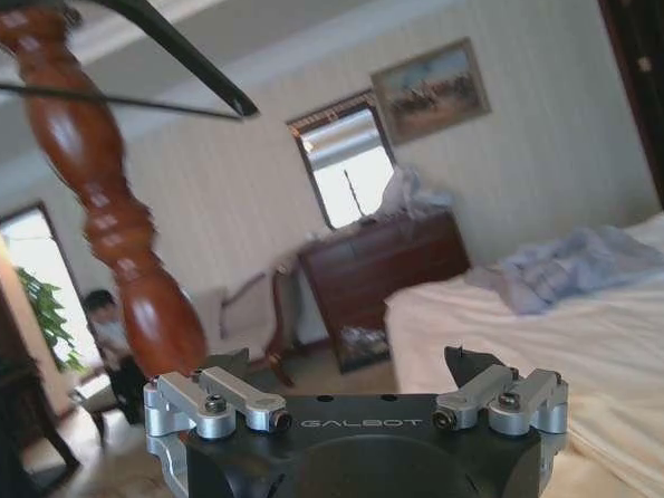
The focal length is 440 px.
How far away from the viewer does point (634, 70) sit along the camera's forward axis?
10.724 ft

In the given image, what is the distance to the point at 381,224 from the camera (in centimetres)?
319.0

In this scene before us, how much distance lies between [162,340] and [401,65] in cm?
351.7

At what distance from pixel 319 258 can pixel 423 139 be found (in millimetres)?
1309

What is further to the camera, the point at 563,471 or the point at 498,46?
the point at 498,46

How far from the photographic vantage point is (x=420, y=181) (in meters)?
3.208

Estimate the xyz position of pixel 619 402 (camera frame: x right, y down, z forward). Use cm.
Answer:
(41.1, 21.9, 62.7)

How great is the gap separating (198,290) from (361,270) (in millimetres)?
1551

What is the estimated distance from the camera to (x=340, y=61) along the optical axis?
358.6 cm

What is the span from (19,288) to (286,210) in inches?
114.91

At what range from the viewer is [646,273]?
107.5cm

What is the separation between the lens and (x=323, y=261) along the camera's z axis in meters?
3.248

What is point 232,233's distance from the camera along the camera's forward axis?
380.4 centimetres

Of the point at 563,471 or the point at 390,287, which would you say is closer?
the point at 563,471

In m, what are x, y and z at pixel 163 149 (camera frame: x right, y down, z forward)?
(-1.458, -0.865, 3.795)

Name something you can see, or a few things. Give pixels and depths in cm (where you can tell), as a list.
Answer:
- post (112, 206): 46.3 cm
- clothes hanger (190, 55)

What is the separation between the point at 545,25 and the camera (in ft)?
11.219
